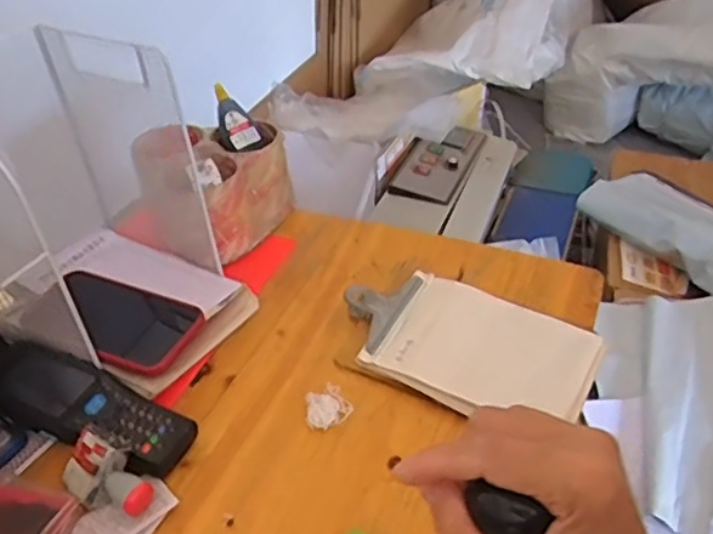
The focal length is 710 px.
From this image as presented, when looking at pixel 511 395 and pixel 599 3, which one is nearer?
pixel 511 395

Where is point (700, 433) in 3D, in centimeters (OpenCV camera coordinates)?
(42.1, 20.5, 84.9)

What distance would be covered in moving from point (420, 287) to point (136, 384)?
0.269 meters

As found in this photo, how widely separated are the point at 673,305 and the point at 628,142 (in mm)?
921

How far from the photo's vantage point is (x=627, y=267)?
114.7 centimetres

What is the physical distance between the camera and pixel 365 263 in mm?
755

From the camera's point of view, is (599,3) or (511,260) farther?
(599,3)

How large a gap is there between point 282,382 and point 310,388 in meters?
0.025

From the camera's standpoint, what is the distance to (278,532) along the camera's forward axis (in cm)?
51.9

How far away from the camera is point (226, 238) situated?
732 millimetres

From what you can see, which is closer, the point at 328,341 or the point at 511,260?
the point at 328,341

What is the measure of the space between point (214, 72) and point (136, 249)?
920 mm

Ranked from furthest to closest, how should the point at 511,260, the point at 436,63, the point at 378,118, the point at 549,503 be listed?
1. the point at 436,63
2. the point at 378,118
3. the point at 511,260
4. the point at 549,503

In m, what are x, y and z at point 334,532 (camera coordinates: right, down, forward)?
(-0.016, 0.192, 0.516)

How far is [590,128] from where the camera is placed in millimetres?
1835

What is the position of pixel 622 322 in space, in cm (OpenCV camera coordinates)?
(39.2, 8.2, 102.9)

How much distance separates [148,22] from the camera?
1466mm

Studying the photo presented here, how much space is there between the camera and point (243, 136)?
78.1 cm

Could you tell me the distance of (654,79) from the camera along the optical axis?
5.563 ft

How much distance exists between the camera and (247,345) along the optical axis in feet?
2.116

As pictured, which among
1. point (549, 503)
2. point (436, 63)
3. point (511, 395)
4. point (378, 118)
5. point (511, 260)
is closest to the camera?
point (549, 503)

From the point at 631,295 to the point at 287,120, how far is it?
0.766 meters

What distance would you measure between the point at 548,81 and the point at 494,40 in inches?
11.63
